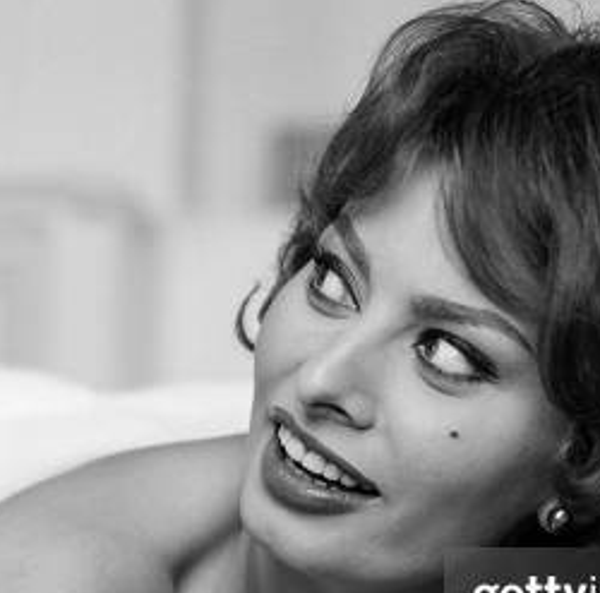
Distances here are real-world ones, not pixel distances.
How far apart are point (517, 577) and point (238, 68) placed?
7.42 feet

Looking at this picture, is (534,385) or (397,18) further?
(397,18)

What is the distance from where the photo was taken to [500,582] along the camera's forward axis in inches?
27.0

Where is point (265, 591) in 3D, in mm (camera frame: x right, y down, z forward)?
(-17, 148, 858)

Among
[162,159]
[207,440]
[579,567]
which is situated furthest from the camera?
[162,159]

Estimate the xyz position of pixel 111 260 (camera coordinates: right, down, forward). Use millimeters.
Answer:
(-286, -54, 2623)

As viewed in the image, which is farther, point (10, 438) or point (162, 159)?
point (162, 159)

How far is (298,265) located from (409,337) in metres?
0.13

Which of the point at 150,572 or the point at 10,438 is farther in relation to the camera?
the point at 10,438

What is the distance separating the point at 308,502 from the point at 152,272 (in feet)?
6.80

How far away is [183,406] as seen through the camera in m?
1.07

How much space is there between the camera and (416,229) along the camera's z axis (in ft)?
2.36

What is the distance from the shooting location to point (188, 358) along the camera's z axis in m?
2.74

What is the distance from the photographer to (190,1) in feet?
9.30

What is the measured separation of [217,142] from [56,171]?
0.27 metres

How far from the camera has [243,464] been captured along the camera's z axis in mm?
899

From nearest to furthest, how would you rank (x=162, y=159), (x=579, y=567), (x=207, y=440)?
1. (x=579, y=567)
2. (x=207, y=440)
3. (x=162, y=159)

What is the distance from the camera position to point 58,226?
8.44 ft

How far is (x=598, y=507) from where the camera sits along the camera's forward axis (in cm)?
74

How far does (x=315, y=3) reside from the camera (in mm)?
2880

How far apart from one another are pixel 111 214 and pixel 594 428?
1.95 m

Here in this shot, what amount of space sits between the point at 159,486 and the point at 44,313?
5.73 ft

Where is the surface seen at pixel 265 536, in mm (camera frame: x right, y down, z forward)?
(-15, 102, 729)
